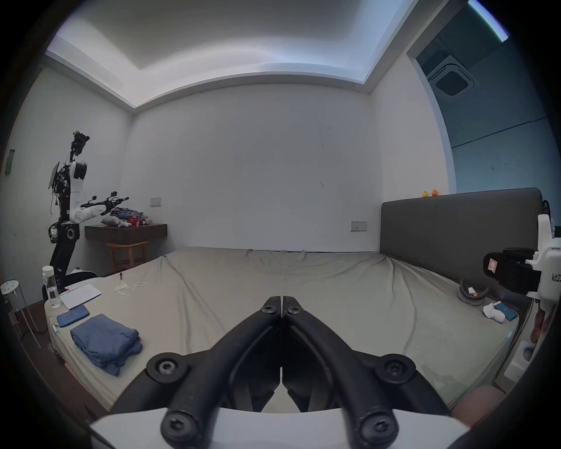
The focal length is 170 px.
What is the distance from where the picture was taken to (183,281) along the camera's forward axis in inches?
28.68

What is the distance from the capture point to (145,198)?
151.1cm

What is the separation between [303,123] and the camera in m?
1.448

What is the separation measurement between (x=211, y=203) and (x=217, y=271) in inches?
32.25

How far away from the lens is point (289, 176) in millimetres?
1486

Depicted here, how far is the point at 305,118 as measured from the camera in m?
1.443

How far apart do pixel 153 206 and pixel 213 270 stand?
4.214 ft

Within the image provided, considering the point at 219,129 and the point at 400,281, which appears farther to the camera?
the point at 219,129

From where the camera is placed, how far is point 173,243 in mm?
1547

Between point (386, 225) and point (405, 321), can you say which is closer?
point (405, 321)

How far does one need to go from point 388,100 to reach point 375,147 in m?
0.540

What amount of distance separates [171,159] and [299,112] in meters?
1.450

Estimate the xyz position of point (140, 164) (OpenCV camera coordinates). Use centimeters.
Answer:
(-171.7, -74.5, 148.2)

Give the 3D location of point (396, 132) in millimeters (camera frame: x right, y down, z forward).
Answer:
(1056, -843, 1117)

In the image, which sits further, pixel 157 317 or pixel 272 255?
pixel 272 255

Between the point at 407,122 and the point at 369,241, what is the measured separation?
1.171 metres

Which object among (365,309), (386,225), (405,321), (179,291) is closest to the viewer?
(405,321)

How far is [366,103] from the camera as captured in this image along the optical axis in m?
1.390

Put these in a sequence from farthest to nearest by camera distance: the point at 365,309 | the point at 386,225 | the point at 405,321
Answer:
the point at 386,225, the point at 365,309, the point at 405,321

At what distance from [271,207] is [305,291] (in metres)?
0.940

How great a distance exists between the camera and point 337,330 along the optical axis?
0.423m

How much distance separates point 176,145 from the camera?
1477 mm

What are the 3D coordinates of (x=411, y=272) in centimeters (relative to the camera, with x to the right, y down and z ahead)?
(83.9, 30.1, 82.9)
